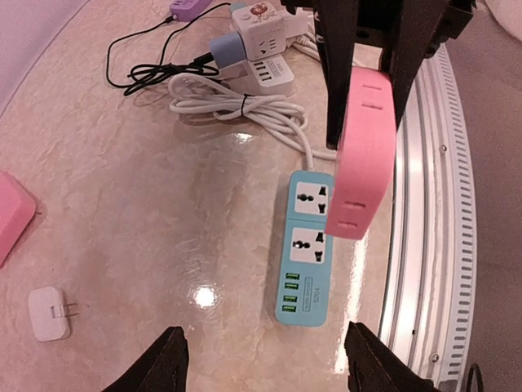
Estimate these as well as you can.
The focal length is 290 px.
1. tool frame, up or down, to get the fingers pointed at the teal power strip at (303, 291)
Down.
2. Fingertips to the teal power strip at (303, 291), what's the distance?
175mm.
